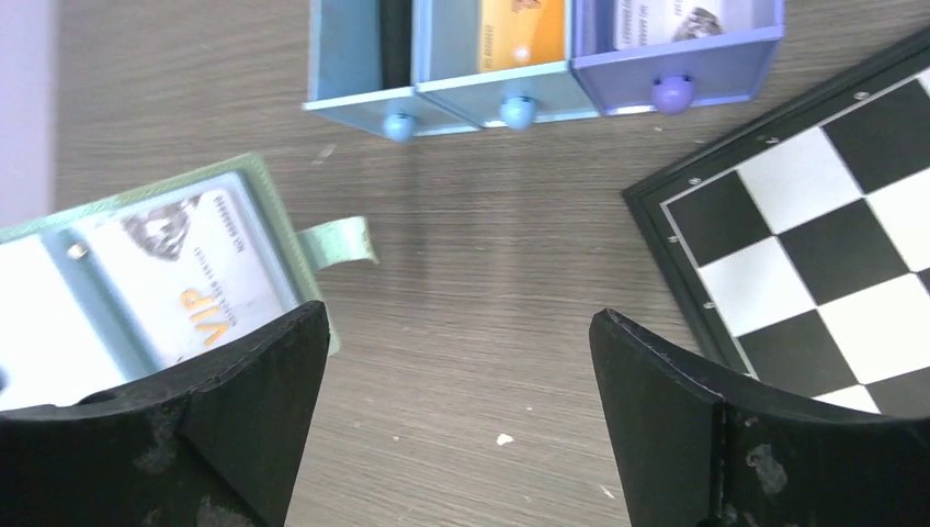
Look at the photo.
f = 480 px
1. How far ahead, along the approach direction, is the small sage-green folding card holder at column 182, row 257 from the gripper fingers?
4.4 cm
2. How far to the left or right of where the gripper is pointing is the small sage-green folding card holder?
left: 11.5 cm
